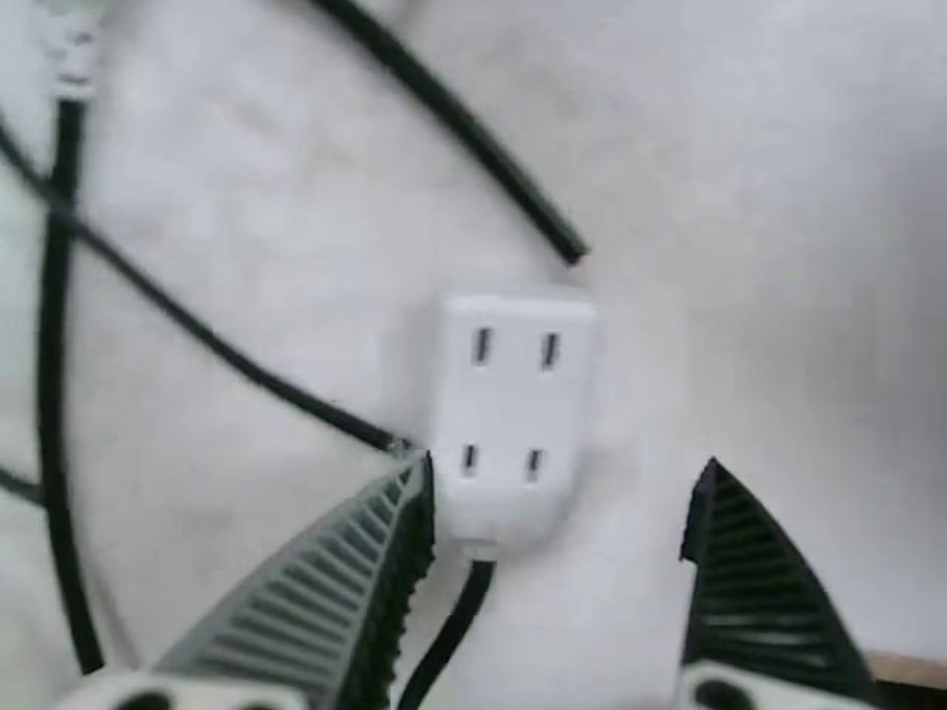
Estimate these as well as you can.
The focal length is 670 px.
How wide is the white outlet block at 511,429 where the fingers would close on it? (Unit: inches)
It's about 1.2 inches across.
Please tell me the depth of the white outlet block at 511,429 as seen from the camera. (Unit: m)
The camera is 0.131 metres from the white outlet block at 511,429.
